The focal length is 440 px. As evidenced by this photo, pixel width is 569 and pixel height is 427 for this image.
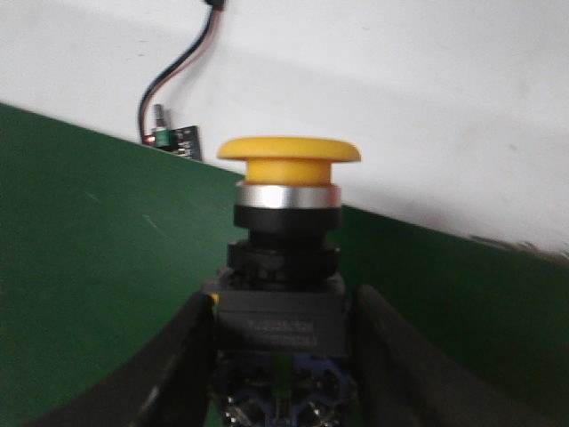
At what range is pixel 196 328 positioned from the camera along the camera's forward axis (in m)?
0.091

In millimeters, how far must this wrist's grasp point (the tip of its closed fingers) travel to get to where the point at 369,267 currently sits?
74

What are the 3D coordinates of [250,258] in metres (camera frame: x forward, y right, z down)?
(0.102, -0.007, 0.013)

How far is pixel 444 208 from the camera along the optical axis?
0.246 m

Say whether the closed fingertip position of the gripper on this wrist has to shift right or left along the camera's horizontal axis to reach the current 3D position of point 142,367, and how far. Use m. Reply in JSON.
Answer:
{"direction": "left", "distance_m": 0.027}

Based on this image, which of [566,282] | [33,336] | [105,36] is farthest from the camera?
[105,36]

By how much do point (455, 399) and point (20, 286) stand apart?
0.205 metres

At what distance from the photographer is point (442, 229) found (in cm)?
24.6

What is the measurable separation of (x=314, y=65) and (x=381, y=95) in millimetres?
44

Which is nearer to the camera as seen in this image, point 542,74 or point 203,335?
point 203,335

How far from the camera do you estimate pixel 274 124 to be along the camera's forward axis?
0.862 ft

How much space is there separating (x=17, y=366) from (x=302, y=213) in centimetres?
18.3

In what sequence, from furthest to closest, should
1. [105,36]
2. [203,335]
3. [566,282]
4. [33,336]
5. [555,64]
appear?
[105,36]
[555,64]
[33,336]
[566,282]
[203,335]

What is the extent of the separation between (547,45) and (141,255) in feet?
0.783

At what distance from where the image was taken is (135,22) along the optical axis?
278 mm

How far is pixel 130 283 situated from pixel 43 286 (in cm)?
4.3

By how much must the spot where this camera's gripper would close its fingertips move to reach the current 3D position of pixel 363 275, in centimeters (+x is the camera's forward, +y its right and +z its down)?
(6.6, 3.1, -0.2)

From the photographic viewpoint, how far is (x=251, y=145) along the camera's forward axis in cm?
9.9

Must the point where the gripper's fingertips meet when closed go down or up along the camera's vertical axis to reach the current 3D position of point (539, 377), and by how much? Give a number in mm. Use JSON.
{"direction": "down", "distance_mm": 36}

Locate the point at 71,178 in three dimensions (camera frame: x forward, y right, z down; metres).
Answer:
(0.204, -0.098, -0.011)

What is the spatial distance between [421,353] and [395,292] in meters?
0.102

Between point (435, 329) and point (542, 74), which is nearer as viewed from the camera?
point (435, 329)

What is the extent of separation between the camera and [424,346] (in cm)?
8.4

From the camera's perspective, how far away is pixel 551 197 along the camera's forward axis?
23.8 centimetres

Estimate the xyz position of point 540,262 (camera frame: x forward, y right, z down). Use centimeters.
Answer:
(17.3, 10.1, 2.3)

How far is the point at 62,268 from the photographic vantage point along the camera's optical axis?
8.04 inches

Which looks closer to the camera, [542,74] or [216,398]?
[216,398]
